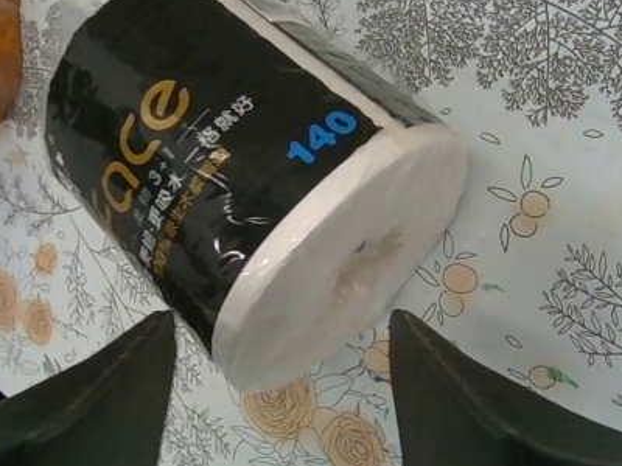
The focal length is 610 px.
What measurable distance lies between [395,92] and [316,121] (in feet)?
0.106

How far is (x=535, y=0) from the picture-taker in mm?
208

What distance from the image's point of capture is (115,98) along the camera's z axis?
17.1 cm

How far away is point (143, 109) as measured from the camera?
0.166m

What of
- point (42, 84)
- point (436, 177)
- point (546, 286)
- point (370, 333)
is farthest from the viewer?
point (42, 84)

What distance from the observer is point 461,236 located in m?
0.222

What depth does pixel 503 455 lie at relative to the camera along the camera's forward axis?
71 mm

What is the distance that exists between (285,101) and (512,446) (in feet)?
0.354

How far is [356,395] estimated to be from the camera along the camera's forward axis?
24.5 cm

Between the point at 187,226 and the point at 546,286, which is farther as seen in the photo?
the point at 546,286

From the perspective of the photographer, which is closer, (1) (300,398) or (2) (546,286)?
(2) (546,286)

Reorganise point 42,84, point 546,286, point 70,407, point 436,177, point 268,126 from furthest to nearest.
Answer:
point 42,84 → point 546,286 → point 436,177 → point 268,126 → point 70,407

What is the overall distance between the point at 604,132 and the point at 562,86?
21mm

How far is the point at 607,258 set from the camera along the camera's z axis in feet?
0.646

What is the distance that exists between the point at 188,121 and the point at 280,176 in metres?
0.031

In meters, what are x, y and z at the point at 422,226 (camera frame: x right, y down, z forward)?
(0.035, -0.002, 0.196)

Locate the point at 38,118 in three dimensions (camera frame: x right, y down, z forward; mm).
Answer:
(-161, -67, 354)

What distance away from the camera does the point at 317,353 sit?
0.681 ft

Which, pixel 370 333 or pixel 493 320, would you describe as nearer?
pixel 493 320

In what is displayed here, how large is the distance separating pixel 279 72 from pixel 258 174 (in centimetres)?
3.1

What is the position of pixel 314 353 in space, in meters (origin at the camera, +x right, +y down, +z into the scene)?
(0.001, 0.040, 0.205)

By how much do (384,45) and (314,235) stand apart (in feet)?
0.390

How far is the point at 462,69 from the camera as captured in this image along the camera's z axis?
221 millimetres
